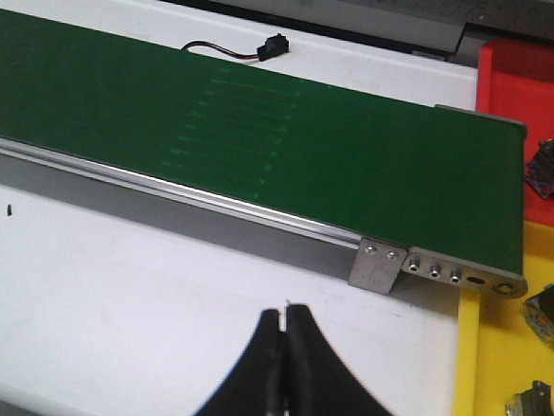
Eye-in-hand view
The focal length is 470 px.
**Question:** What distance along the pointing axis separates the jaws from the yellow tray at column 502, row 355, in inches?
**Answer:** 7.7in

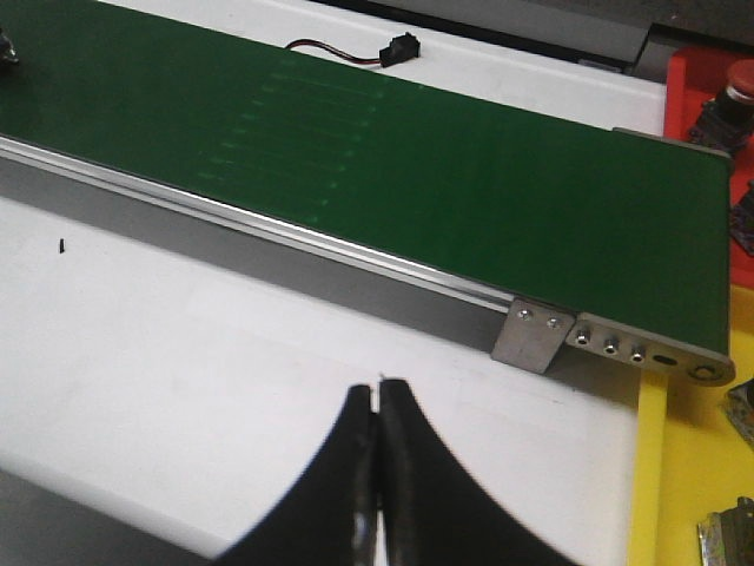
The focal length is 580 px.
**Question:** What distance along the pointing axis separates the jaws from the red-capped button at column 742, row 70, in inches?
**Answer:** 13.5in

